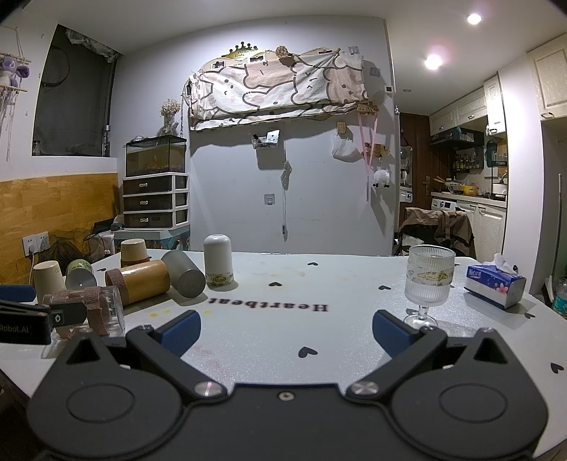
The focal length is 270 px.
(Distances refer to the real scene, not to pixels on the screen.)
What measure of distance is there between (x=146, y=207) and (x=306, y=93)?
990 millimetres

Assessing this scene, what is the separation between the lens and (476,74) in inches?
58.06

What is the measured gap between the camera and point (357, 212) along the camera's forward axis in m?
1.323

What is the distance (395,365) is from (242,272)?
1.926ft

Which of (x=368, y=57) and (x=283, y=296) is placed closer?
(x=283, y=296)

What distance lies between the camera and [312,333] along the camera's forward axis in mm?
362

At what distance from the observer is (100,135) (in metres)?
1.374

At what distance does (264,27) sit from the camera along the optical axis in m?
1.211

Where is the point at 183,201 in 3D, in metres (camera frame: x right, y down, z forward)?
(-0.541, -0.161, 1.378)

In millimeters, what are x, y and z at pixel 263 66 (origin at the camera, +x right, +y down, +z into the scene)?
(-109, -881, 1237)

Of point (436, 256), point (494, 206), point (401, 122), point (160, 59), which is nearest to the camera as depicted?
point (436, 256)

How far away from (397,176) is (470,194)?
1.799m

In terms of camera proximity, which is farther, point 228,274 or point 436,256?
point 228,274

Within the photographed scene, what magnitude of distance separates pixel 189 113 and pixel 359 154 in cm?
94.7

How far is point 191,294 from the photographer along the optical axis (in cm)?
47.7

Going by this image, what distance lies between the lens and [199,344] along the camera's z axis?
328 millimetres

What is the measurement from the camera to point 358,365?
0.280 meters

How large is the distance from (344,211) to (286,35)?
1054mm

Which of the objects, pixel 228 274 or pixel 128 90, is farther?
pixel 128 90

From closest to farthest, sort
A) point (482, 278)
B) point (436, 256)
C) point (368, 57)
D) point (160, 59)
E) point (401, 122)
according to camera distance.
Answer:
1. point (436, 256)
2. point (482, 278)
3. point (368, 57)
4. point (160, 59)
5. point (401, 122)

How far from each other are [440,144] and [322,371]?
3.463 m

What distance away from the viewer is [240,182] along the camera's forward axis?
4.547ft

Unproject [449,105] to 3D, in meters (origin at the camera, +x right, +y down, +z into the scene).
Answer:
(1.853, -1.445, 2.344)
